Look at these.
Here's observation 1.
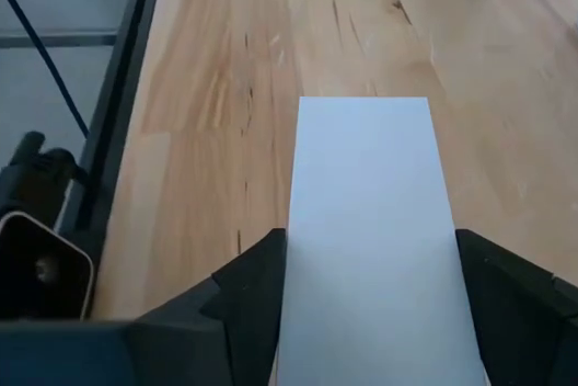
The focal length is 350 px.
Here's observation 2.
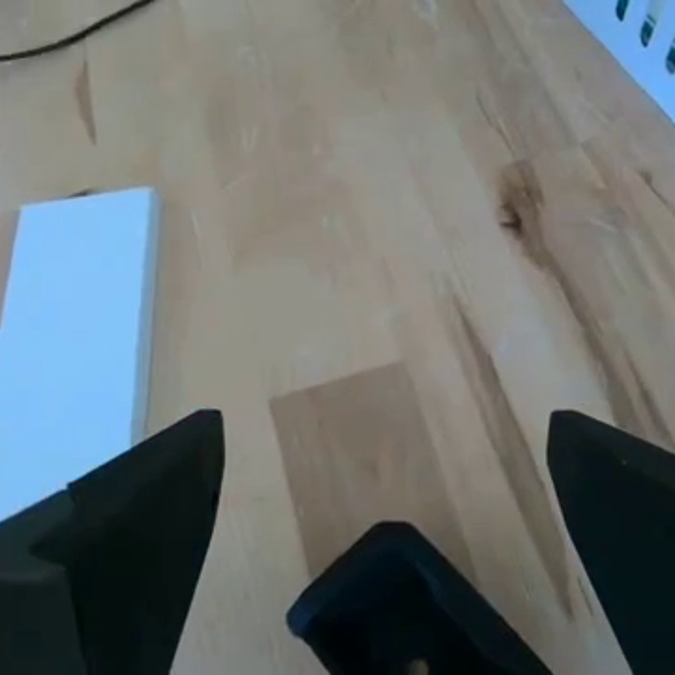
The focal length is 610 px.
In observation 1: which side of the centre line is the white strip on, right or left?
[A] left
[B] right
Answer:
[B] right
